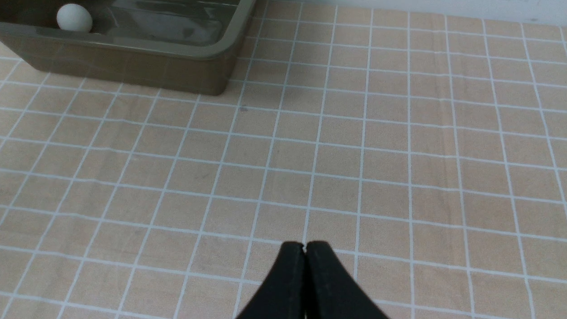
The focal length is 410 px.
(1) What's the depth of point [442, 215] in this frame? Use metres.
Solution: Around 0.38 m
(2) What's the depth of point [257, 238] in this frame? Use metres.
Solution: Around 0.38 m
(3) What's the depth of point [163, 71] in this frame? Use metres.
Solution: Around 0.44 m
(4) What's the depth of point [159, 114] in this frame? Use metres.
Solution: Around 0.46 m
